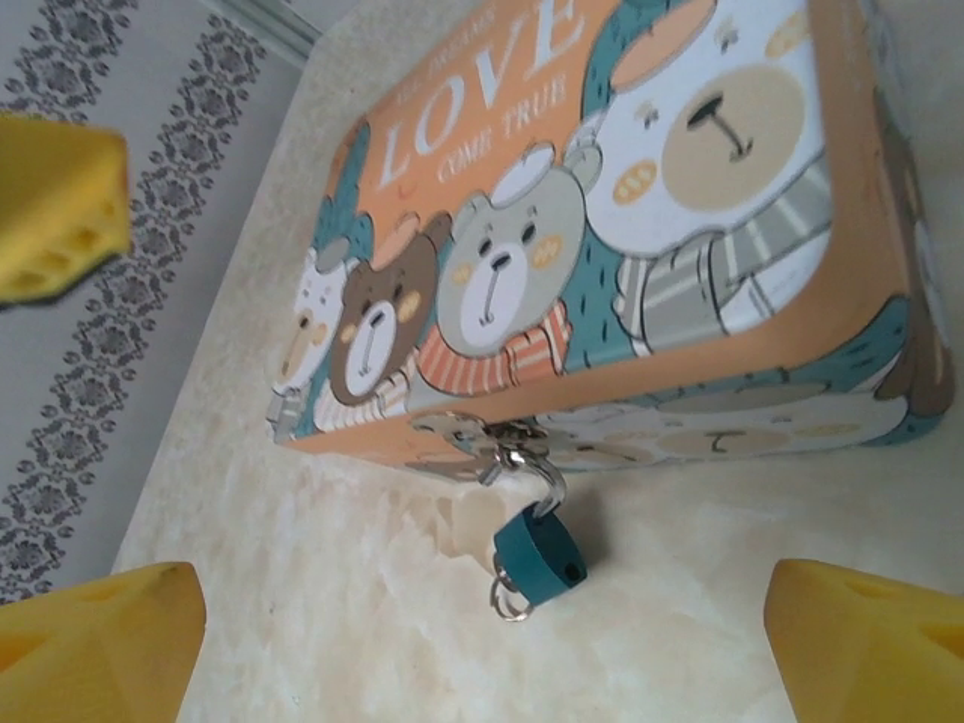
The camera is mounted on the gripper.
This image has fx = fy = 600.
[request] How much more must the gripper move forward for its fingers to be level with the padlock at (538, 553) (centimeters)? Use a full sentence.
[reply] Ignoring sideways offset, the padlock at (538, 553) is ahead of the fingertips along the gripper's pointing direction by 5.0cm.
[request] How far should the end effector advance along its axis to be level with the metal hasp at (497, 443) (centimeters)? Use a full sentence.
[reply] The along-axis distance from the fingertips to the metal hasp at (497, 443) works out to 5.5cm.
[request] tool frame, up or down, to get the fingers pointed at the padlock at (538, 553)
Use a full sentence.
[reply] For pointing at the padlock at (538, 553), the required vertical shift in the gripper's frame is down.
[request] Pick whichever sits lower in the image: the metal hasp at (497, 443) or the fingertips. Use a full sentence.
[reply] The fingertips are lower in the image.
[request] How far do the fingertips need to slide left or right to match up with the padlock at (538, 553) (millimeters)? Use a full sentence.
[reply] The TCP must translate sideways to align with the padlock at (538, 553), by 14mm right.
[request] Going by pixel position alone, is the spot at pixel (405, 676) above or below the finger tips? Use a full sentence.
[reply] In the image, the spot at pixel (405, 676) is below the finger tips.
